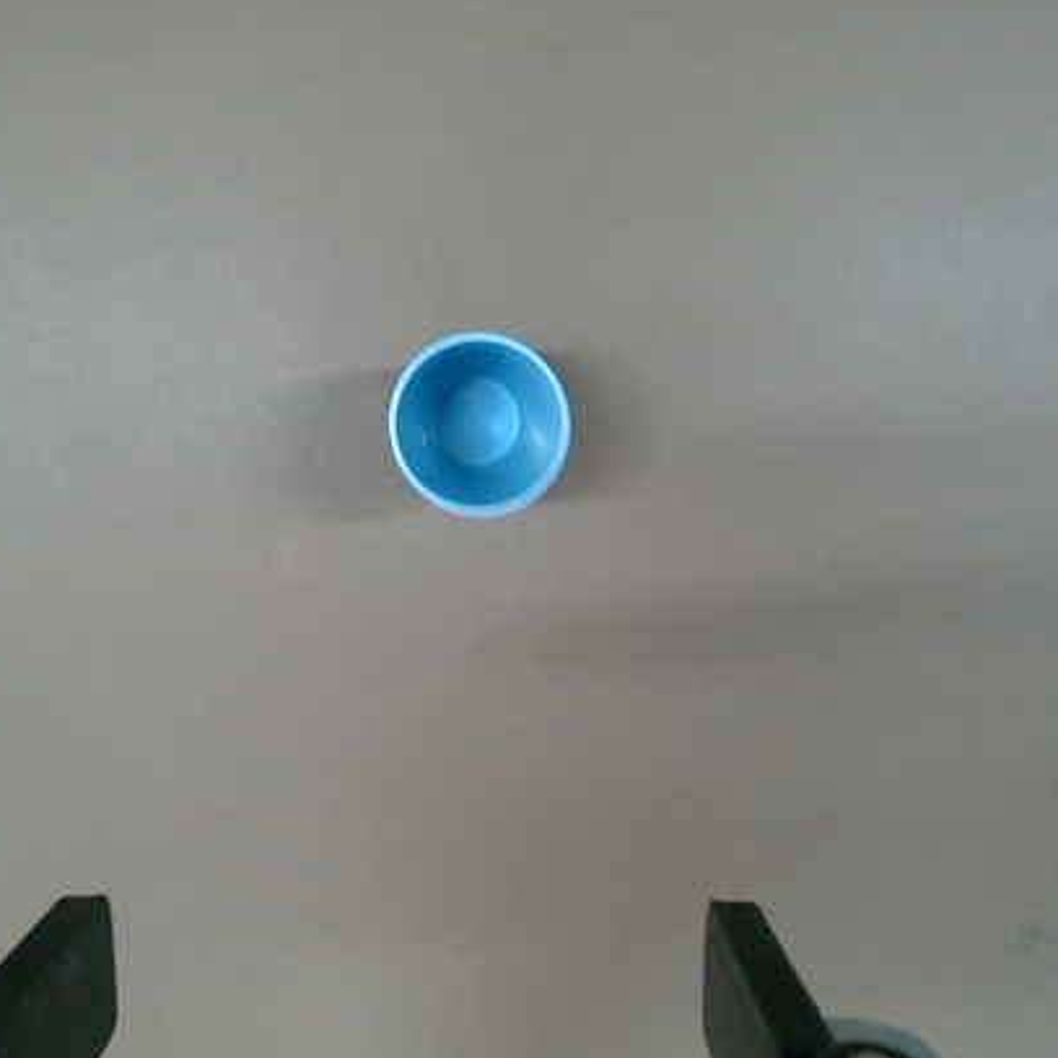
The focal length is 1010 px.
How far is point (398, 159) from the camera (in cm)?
51.0
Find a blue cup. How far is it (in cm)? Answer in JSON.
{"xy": [478, 408], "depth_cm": 52.6}
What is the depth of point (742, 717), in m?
0.564
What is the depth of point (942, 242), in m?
0.522
